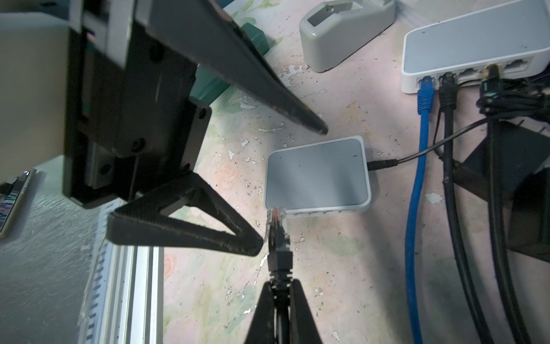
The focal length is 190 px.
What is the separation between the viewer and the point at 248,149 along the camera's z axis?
27.0 centimetres

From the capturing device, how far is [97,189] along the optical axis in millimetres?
103

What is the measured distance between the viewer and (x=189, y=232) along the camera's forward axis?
102mm

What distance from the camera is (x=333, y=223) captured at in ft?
0.633

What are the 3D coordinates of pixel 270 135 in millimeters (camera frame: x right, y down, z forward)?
(-12, -57, 265)

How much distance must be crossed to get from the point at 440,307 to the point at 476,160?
108 millimetres

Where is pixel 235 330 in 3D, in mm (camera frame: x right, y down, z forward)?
(-43, 137, 189)

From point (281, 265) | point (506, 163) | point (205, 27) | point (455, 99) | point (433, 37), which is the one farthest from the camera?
point (433, 37)

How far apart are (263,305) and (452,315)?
15.3 cm

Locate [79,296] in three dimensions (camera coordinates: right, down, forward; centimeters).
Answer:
(-29.1, 15.7, 28.0)

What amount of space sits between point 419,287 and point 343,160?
0.373 feet

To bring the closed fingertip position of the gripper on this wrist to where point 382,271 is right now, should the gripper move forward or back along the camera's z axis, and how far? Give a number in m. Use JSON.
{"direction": "forward", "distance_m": 0.070}

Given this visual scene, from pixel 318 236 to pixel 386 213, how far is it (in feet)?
0.219

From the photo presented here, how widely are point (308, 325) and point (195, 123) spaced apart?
119mm

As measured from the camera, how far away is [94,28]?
6.8 centimetres

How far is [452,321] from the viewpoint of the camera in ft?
0.454

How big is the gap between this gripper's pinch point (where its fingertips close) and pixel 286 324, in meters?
0.016

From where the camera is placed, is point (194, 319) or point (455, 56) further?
point (194, 319)

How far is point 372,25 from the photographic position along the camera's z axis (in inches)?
9.81

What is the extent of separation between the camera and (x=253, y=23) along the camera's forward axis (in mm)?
394

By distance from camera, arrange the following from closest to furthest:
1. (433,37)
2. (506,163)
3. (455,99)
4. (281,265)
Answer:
(281,265)
(506,163)
(455,99)
(433,37)

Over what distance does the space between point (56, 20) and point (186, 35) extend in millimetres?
55

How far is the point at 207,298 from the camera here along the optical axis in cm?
21.2

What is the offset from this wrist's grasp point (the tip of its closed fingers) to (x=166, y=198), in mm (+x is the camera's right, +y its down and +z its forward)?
(-67, -40, 22)

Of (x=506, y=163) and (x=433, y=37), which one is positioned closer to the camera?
(x=506, y=163)

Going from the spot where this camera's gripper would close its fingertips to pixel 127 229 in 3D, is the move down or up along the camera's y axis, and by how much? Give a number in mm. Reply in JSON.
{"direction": "up", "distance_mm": 28}

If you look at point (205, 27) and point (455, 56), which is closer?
point (205, 27)
